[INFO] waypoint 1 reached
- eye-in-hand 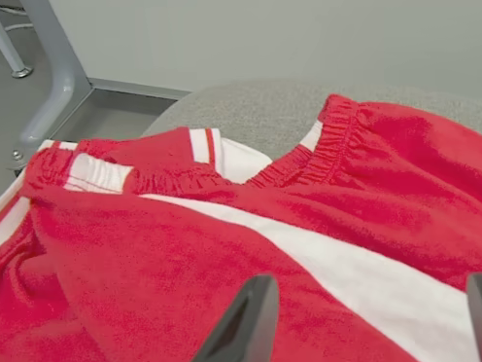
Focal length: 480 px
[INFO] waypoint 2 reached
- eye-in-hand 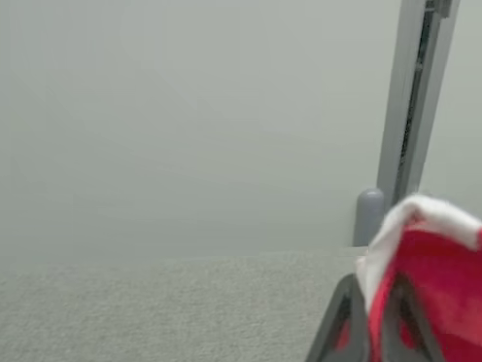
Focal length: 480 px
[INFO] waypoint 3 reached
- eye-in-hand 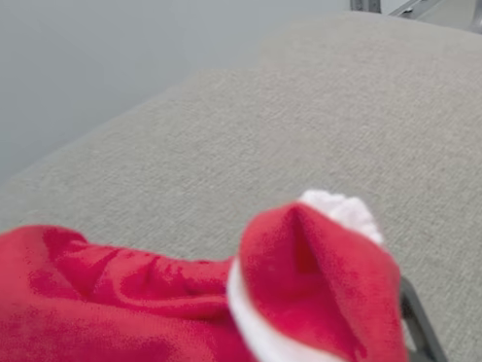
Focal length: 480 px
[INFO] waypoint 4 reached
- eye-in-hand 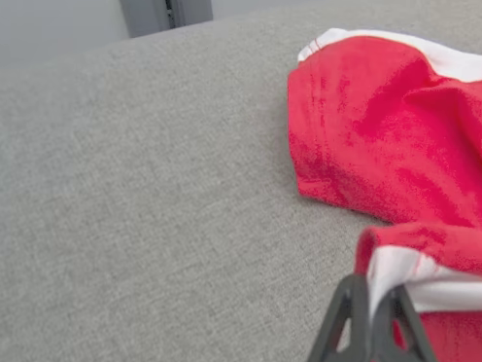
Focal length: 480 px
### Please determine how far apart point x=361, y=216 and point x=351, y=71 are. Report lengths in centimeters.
8.6 centimeters

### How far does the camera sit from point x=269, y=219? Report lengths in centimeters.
24.0 centimeters

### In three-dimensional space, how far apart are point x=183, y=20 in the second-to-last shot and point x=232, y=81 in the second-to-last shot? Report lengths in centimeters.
41.6 centimeters

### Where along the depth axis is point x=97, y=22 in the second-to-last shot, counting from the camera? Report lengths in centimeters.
71.7 centimeters

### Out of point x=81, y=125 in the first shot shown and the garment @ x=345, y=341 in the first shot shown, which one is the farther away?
point x=81, y=125 in the first shot shown

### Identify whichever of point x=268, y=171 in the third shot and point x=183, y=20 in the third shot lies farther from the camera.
point x=183, y=20 in the third shot

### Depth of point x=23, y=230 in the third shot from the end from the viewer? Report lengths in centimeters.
68.2 centimeters

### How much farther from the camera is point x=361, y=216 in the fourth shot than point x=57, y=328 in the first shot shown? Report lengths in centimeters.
3.5 centimeters

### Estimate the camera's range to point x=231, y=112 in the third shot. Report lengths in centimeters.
38.2 centimeters

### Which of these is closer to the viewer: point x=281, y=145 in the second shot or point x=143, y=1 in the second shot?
point x=143, y=1 in the second shot

